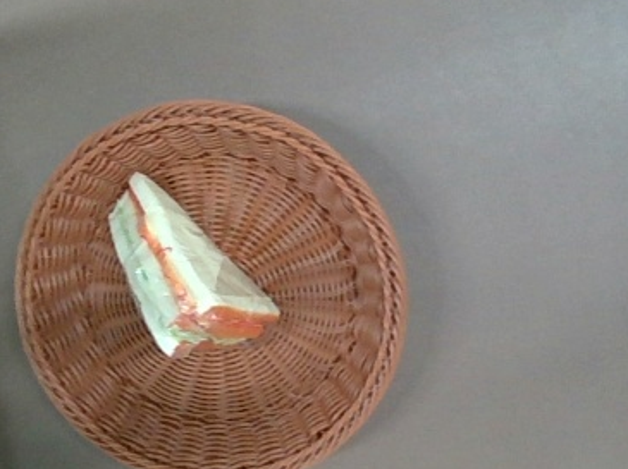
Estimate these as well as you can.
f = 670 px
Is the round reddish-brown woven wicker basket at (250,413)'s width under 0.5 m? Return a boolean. true
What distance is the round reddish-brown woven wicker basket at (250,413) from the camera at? 557 mm
